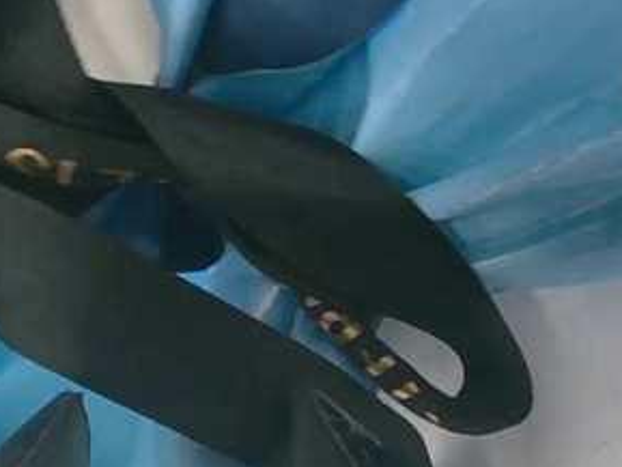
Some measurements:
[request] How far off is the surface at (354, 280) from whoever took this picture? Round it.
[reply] 15 cm
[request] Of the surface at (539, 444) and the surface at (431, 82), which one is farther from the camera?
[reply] the surface at (539, 444)
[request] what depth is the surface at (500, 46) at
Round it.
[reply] 14 cm
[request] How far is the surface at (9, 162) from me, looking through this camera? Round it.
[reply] 14 cm
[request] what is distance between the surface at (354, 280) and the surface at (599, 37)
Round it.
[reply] 5 cm
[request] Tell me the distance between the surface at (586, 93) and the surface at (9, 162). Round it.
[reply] 10 cm
